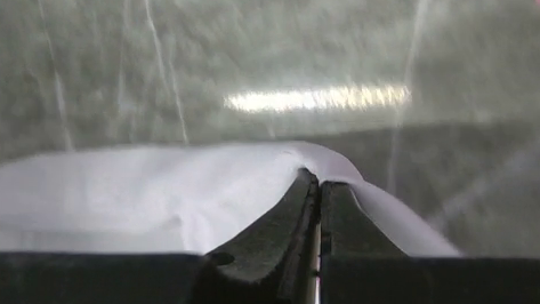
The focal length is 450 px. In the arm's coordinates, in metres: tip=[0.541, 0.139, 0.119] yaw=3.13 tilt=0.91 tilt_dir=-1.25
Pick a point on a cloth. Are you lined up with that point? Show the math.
Cloth: at (137, 192)
Where the gripper would land, going straight down: (402, 149)
Gap right in the picture ≈ -0.181 m
Gap up in the picture ≈ -0.036 m
Picture right, in the arm's axes = (cos(yaw), sin(yaw)) = (cos(3.13), sin(3.13)) = (-1.000, 0.012)
Picture up, in the arm's axes = (-sin(yaw), cos(yaw)) = (-0.012, -1.000)
Move = gap right * picture right + gap up * picture up = -0.181 * (-1.000, 0.012) + (-0.036) * (-0.012, -1.000) = (0.181, 0.034) m
New position = tip + move = (0.541, 0.139) + (0.181, 0.034) = (0.722, 0.173) m
Length of the move = sqrt(0.181^2 + 0.034^2) = 0.184 m
Lined up (within 0.02 m)? 0.184 >= 0.02, so no
